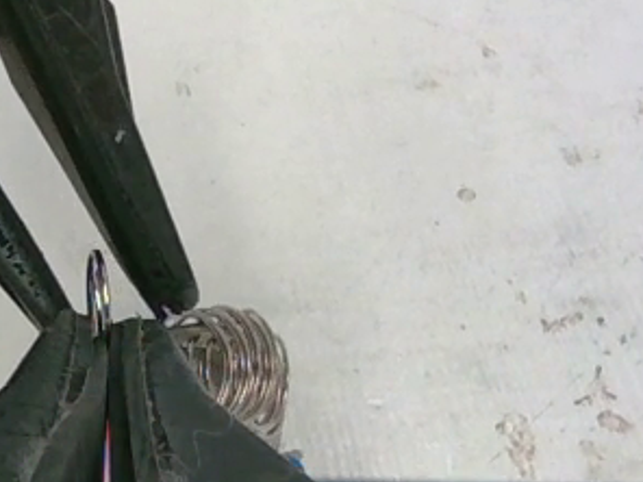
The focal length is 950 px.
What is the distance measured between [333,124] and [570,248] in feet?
0.340

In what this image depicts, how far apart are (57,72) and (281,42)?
293mm

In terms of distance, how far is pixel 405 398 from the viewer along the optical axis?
338 millimetres

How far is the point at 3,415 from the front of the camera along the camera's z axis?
95 mm

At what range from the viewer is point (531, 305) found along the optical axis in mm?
361

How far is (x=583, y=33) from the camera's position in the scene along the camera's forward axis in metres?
0.436

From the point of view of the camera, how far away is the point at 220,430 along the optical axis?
95 millimetres

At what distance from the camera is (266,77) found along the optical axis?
1.368 feet

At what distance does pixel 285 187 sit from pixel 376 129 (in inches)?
1.88

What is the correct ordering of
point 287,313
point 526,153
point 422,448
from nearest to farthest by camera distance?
point 422,448 → point 287,313 → point 526,153

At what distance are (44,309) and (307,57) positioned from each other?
293 mm

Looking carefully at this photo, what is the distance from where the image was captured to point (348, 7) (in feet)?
1.451

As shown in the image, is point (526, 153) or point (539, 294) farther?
point (526, 153)

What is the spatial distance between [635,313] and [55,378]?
11.37 inches

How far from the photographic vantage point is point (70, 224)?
371 mm

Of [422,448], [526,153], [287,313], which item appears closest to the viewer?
[422,448]

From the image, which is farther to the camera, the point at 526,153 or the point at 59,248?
the point at 526,153

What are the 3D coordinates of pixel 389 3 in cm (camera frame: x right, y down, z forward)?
(2.9, -10.9, 44.4)

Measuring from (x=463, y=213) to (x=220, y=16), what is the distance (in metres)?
0.148

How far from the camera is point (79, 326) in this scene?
0.435ft

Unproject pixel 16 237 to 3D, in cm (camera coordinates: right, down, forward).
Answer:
(-4.8, 0.0, 14.4)

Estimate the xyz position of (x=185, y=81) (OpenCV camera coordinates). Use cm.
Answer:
(-6.0, -7.1, 41.3)
